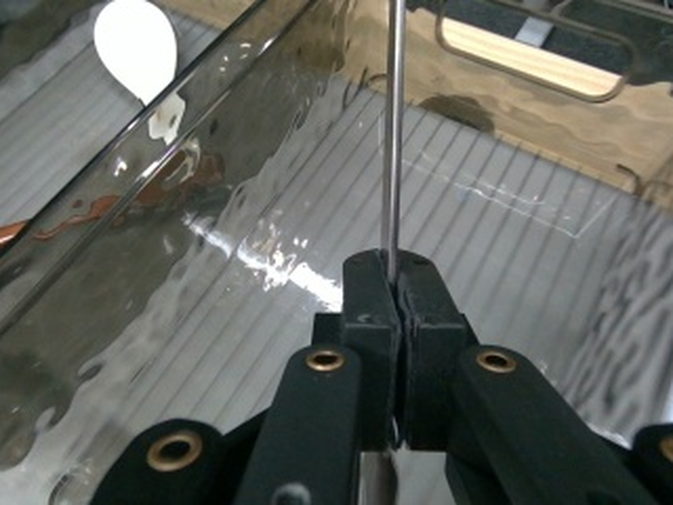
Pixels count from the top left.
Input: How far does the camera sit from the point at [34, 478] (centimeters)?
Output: 17.1 centimeters.
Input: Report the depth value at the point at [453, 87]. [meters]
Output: 0.234 meters.
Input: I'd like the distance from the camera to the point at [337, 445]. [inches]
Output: 2.1 inches.
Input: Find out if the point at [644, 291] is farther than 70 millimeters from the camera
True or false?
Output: True.
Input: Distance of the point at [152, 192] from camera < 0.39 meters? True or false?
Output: True.
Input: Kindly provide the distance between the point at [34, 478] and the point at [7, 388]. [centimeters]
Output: 5.6 centimeters.
